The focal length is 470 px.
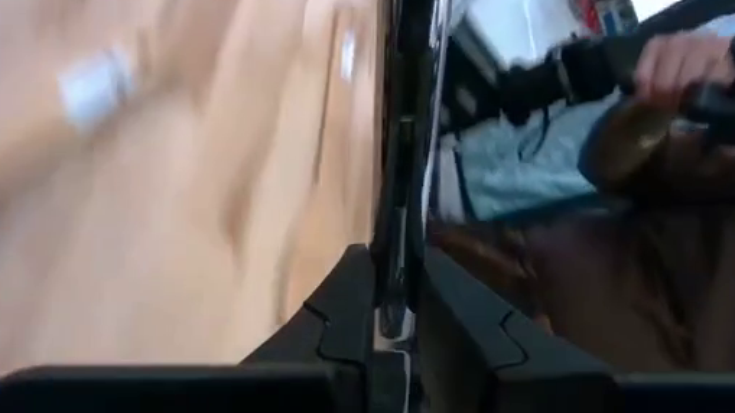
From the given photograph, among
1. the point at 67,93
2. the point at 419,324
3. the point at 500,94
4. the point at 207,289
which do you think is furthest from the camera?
the point at 500,94

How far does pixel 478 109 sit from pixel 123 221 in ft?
1.762

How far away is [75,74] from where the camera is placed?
0.211 m

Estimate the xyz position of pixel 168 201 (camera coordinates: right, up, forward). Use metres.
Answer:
(-0.101, 0.003, 0.234)

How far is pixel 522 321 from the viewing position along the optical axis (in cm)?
7.2

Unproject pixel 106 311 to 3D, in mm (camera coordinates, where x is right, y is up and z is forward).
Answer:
(-112, -45, 197)

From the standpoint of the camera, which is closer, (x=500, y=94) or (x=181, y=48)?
(x=181, y=48)

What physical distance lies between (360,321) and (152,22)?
252 mm

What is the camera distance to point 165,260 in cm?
22.5

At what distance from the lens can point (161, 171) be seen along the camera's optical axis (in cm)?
23.6

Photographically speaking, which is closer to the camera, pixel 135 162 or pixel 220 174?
pixel 135 162

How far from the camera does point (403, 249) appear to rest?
85 millimetres

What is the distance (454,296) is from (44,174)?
19.0 cm

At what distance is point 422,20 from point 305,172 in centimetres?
25.8

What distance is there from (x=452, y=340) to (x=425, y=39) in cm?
4.7

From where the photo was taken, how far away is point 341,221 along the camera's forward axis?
0.339m

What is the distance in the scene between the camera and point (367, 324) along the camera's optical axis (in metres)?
0.073

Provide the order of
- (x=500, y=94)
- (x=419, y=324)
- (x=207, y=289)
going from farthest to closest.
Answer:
(x=500, y=94), (x=207, y=289), (x=419, y=324)

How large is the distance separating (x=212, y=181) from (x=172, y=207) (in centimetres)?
3.1

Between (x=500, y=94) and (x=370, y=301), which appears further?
(x=500, y=94)

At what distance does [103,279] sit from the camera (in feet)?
0.653

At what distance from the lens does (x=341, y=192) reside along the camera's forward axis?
349 mm

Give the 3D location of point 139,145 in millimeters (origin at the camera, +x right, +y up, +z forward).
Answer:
(-115, 31, 230)
